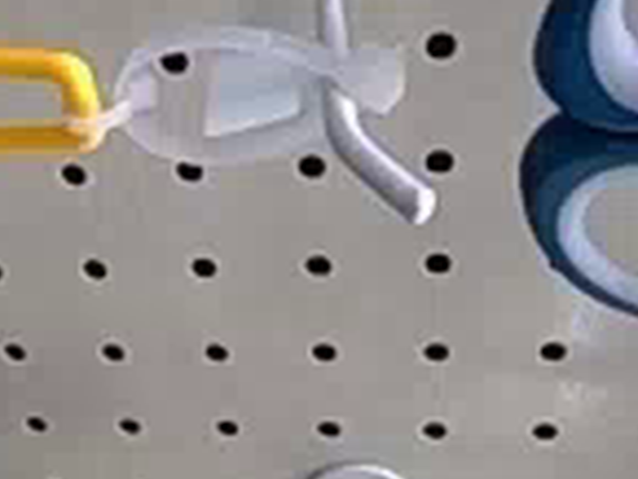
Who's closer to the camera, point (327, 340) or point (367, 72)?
point (367, 72)
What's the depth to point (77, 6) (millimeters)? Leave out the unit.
204
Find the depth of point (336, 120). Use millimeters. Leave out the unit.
120
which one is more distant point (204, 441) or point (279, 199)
point (204, 441)
